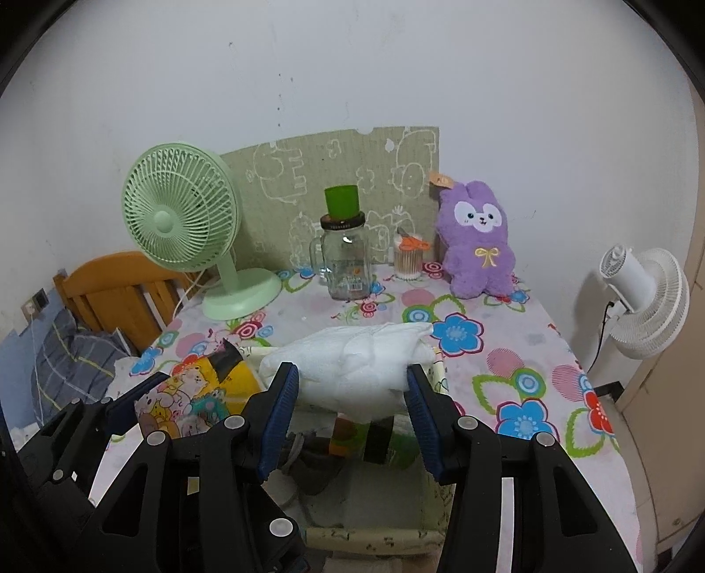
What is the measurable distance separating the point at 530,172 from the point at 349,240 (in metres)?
0.420

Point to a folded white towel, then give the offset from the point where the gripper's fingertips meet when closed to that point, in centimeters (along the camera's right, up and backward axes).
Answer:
(357,366), offset (0.2, 1.1, 2.3)

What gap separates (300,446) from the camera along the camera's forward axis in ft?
0.665

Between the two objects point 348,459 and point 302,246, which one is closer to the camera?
point 348,459

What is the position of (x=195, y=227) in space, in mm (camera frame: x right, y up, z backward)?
(-217, 105, -326)

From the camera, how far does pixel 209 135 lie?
0.439 meters

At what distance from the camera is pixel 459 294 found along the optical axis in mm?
430

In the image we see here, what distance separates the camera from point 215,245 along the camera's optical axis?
368mm

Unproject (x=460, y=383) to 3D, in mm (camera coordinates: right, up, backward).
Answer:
(130, -95, -291)

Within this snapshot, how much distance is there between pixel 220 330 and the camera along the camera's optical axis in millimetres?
430

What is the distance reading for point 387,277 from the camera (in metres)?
0.521

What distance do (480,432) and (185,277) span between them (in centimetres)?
69.3

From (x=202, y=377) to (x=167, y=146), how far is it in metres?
0.336

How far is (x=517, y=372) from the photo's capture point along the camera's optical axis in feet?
0.940

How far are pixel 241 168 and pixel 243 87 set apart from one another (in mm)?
182

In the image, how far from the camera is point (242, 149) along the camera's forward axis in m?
0.461

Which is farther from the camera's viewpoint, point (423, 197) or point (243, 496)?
point (423, 197)

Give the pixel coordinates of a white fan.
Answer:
[643,300]

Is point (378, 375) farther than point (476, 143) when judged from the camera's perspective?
No
